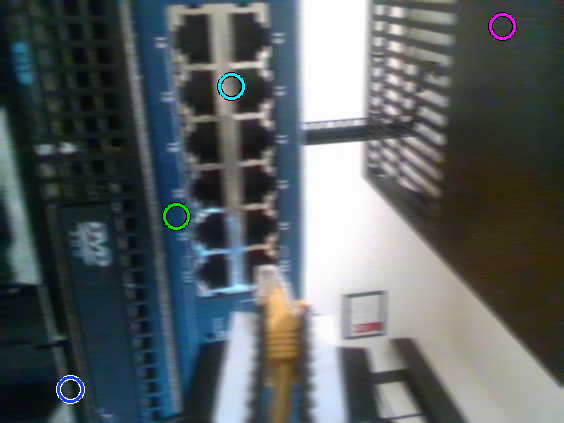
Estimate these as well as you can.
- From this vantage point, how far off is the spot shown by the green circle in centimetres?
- 16.0 cm
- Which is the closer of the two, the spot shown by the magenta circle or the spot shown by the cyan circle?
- the spot shown by the cyan circle
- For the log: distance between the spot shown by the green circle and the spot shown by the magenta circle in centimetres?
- 24.8 cm
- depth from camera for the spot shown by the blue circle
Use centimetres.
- 16.5 cm
